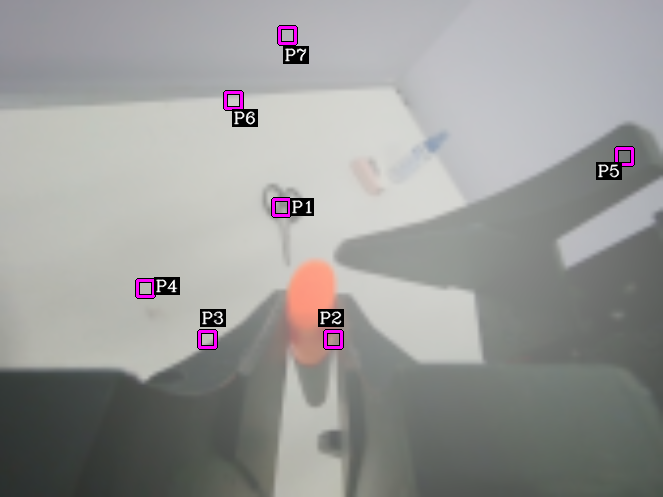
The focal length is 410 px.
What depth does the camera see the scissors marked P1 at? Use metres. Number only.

0.55

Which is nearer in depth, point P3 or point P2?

point P2

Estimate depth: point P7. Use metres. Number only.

0.58

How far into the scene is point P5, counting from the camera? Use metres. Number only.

0.13

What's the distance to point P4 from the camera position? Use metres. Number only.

0.42

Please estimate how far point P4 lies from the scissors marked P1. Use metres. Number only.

0.21

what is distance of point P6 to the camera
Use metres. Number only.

0.59

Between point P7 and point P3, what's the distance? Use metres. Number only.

0.44

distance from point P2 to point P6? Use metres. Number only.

0.54

